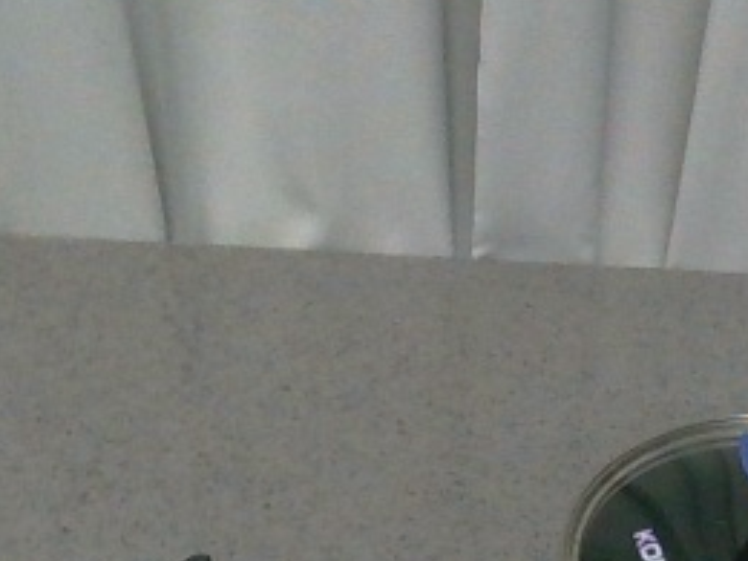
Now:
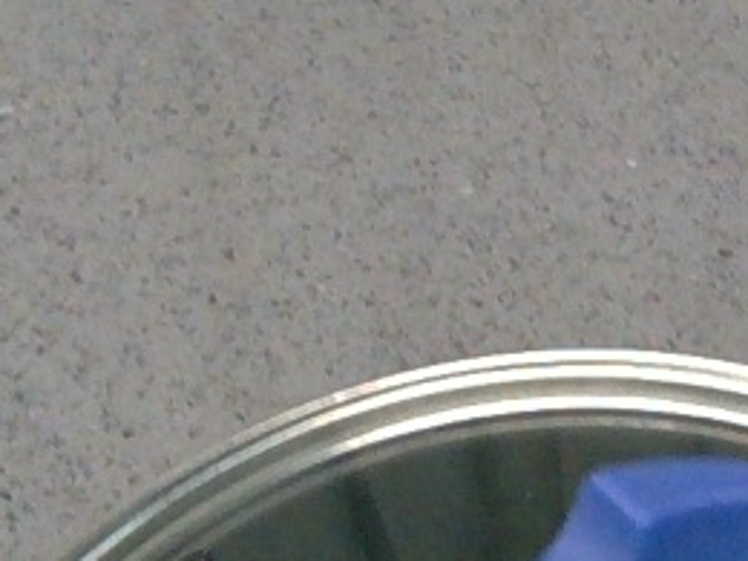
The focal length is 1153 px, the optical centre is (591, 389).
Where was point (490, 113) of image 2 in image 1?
[661, 353]
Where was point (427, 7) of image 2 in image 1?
[615, 299]
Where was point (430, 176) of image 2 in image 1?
[635, 384]
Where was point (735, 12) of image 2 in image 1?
out of view
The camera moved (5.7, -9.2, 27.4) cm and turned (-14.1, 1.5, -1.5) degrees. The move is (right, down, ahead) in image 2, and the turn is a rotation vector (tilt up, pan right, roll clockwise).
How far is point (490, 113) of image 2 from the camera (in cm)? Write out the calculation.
Same point in image 1: (661, 353)
Lens distortion: small
Corrected for the turn = (661, 353) rotated by (14.1, -1.5, 1.5) degrees = (638, 63)
Shift in x = 638 − 490 = 148 px
Pixels from centre = 638 − 591 = 47 px
Depth = (focal length × move right − pixels from centre × move ahead) ÷ shift = (1153 × 5.7 − 47 × 27.4) ÷ 148 = (6572.1 − 1287.8) ÷ 148 = 5284.3 ÷ 148 = 35.7 cm
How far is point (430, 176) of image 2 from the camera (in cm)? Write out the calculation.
Same point in image 1: (635, 384)
Lens distortion: small
Corrected for the turn = (635, 384) rotated by (14.1, -1.5, 1.5) degrees = (609, 95)
Shift in x = 609 − 430 = 179 px
Pixels from centre = 609 − 591 = 18 px
Depth = (focal length × move right − pixels from centre × move ahead) ÷ shift = (1153 × 5.7 − 18 × 27.4) ÷ 179 = (6572.1 − 493.2) ÷ 179 = 6078.9 ÷ 179 = 34.0 cm
